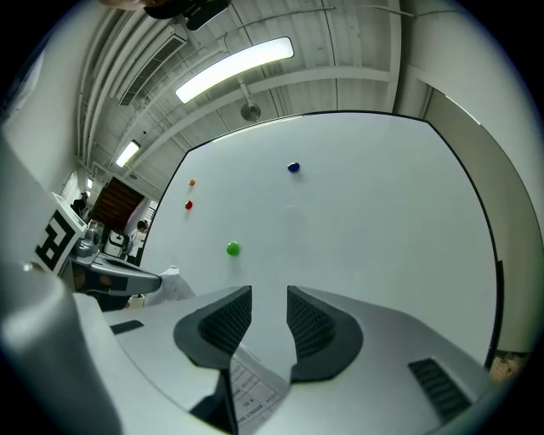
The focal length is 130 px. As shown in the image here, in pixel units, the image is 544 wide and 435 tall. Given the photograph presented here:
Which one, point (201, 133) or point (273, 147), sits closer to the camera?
point (273, 147)

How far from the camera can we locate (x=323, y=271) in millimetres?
205

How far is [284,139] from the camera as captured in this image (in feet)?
1.262

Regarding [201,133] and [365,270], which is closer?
[365,270]

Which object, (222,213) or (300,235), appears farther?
(222,213)

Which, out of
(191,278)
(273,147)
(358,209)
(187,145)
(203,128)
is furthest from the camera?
(187,145)

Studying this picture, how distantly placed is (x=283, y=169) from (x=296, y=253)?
8.61 inches

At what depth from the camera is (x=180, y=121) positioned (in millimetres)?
1310

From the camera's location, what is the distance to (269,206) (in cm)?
29.2

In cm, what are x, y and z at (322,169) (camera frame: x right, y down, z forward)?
(12.8, -12.3, 28.8)

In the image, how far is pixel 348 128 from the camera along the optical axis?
324 millimetres

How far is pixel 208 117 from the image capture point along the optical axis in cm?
136.1

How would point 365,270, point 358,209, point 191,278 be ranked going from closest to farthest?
1. point 365,270
2. point 358,209
3. point 191,278

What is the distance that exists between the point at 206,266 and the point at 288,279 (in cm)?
19.7

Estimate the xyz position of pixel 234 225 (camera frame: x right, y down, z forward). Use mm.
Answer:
(-87, 14, 303)

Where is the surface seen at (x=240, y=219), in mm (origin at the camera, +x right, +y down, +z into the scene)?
(-70, 0, 303)

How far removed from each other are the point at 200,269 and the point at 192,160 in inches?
21.60

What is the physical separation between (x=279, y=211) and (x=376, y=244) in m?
0.205

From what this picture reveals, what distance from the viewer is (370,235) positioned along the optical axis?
20.1 centimetres

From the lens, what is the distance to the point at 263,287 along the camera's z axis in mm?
226

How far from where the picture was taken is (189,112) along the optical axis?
1.240 metres

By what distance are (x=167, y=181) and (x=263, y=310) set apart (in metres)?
3.456

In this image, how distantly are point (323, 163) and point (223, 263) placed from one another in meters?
0.342
